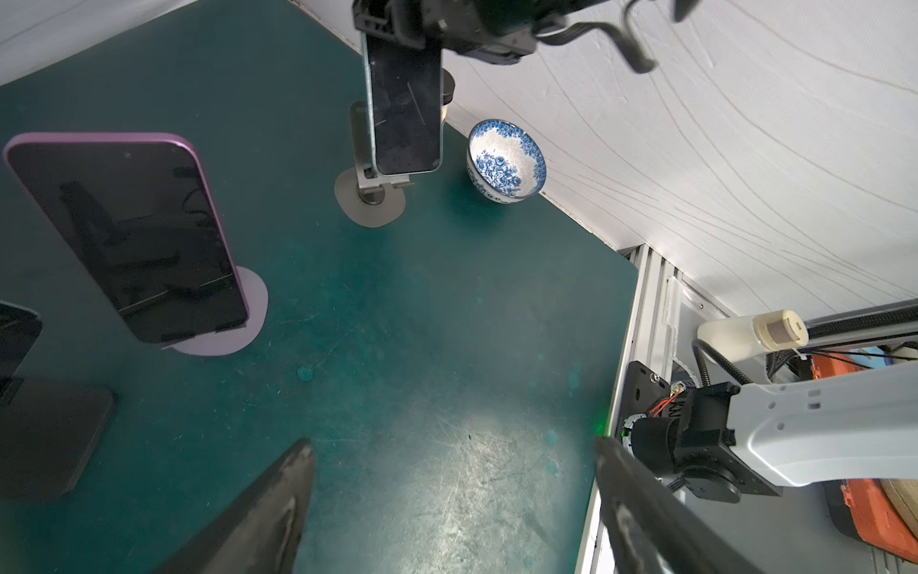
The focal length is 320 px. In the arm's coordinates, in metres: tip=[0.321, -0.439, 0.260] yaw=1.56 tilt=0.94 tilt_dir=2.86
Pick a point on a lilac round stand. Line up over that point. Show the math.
Lilac round stand: pixel (227, 341)
Spot straight below the gripper: (360, 443)
Gap right in the image: about -0.128 m
Gap up in the image: about 0.081 m
Image right, in the arm's axes = (cos(yaw), sin(yaw)) = (cos(1.56), sin(1.56)) = (0.011, 1.000)
Image up, in the arm's axes = (-sin(yaw), cos(yaw)) = (-1.000, 0.011)
Move = gap right * image right + gap up * image up = -0.128 * (0.011, 1.000) + 0.081 * (-1.000, 0.011) = (-0.082, -0.127) m
New position = tip + move = (0.321, -0.439) + (-0.082, -0.127) = (0.239, -0.566) m
Distance to move = sqrt((-0.082)^2 + (-0.127)^2) = 0.151 m
Lined up before the move (within 0.02 m)? 0.151 >= 0.02, so no
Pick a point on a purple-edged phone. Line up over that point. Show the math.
Purple-edged phone: pixel (119, 190)
Spot straight below the gripper: (360, 443)
Gap right in the image: about -0.153 m
Gap up in the image: about 0.117 m
Image right, in the arm's axes = (cos(yaw), sin(yaw)) = (cos(1.56), sin(1.56)) = (0.011, 1.000)
Image up, in the arm's axes = (-sin(yaw), cos(yaw)) = (-1.000, 0.011)
Move = gap right * image right + gap up * image up = -0.153 * (0.011, 1.000) + 0.117 * (-1.000, 0.011) = (-0.119, -0.152) m
New position = tip + move = (0.321, -0.439) + (-0.119, -0.152) = (0.202, -0.591) m
Distance to move = sqrt((-0.119)^2 + (-0.152)^2) = 0.193 m
Lined up before the move (within 0.02 m)? 0.193 >= 0.02, so no
